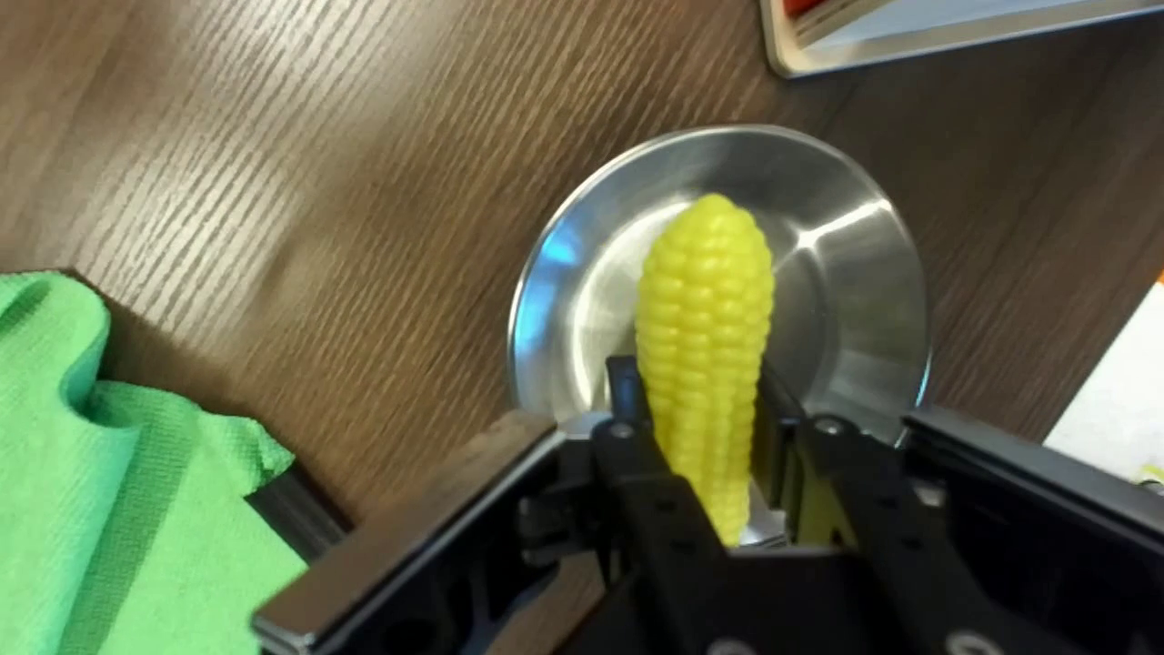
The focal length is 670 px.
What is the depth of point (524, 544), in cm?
11.9
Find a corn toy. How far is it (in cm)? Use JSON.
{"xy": [706, 301], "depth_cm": 14.8}
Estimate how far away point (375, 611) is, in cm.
8.3
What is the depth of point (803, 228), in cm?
23.4
